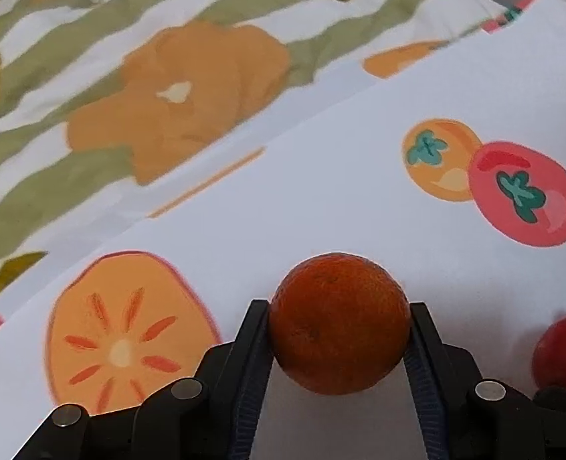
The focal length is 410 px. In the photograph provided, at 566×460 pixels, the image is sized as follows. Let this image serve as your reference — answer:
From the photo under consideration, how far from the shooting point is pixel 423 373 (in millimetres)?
90

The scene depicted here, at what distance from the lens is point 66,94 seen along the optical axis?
1.602 feet

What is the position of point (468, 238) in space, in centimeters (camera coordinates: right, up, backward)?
(8.0, -0.4, -16.6)

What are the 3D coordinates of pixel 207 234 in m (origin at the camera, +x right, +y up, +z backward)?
(-0.033, -0.002, -0.179)

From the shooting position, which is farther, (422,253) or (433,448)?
(422,253)

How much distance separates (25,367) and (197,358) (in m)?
0.088

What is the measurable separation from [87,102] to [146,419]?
0.506 m

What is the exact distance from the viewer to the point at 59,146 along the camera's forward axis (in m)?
0.443

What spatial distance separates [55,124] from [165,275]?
0.414m

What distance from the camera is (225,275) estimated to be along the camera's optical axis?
170mm

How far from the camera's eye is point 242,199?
0.610 feet

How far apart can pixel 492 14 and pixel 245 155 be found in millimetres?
451

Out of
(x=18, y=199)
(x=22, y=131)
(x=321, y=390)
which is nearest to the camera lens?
(x=321, y=390)

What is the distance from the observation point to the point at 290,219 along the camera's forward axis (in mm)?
179

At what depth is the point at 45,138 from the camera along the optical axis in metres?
0.455

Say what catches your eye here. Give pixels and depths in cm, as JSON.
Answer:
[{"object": "white fruit-print cloth", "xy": [409, 213], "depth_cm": 17.4}, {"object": "orange tangerine", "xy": [340, 341], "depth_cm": 9.9}]

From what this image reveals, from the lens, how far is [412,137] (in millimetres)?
193

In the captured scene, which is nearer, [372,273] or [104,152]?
[372,273]
